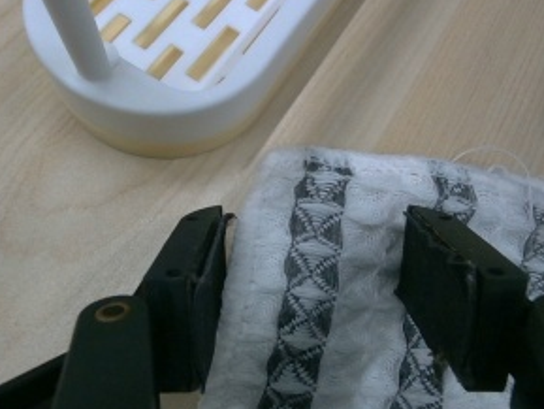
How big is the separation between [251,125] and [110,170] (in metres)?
0.04

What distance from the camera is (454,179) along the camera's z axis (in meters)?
0.11

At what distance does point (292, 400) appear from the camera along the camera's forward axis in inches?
3.70

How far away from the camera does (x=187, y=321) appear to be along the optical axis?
67 mm

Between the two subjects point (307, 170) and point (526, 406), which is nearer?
point (526, 406)

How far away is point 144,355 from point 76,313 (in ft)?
0.20

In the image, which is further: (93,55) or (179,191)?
(179,191)

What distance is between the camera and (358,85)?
136 mm

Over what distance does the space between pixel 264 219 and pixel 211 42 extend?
0.185 feet

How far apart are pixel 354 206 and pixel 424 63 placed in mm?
80

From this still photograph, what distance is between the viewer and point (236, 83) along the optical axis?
103 millimetres

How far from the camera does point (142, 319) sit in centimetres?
6.1

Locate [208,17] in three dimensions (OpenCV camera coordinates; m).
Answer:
(-0.019, -0.055, 0.122)

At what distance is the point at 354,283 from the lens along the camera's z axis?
8.6cm

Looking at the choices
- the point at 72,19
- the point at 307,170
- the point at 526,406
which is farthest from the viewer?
the point at 307,170

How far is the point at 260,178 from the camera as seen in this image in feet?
0.38

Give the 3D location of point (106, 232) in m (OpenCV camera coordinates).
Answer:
(-0.045, 0.008, 0.112)

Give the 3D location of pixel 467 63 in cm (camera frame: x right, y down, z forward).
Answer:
(7.0, -5.1, 14.5)

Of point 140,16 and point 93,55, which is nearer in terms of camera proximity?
point 93,55

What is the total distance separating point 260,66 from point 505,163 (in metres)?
0.09

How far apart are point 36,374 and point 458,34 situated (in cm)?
16.1

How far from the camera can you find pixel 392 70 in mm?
140

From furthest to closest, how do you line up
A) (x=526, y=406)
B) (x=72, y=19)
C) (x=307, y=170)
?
(x=307, y=170)
(x=72, y=19)
(x=526, y=406)
